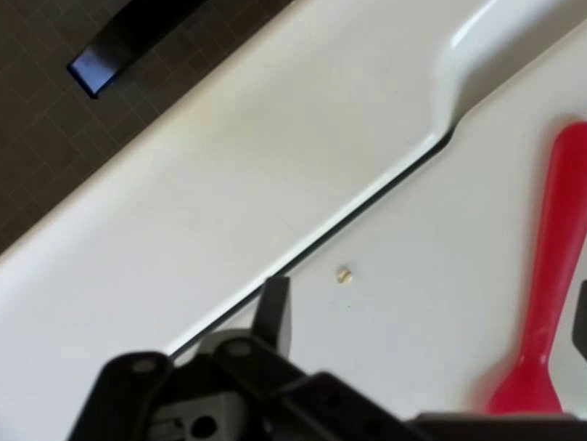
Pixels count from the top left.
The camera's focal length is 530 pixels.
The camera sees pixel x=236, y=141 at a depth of 22 centimeters.
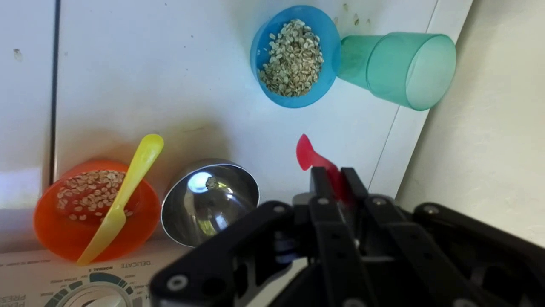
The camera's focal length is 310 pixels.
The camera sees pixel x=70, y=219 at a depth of 36 centimeters.
